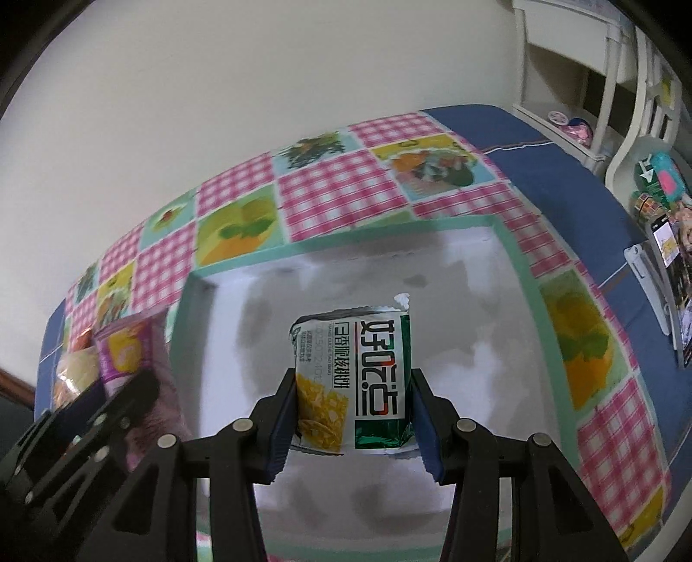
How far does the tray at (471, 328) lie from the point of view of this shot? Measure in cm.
17.9 cm.
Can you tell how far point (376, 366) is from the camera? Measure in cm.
10.4 cm.
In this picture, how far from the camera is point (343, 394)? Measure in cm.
10.1 cm.
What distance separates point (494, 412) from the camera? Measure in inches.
5.8 in.
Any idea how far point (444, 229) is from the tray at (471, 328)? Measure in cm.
8.1 cm.
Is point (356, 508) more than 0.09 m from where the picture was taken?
Yes.
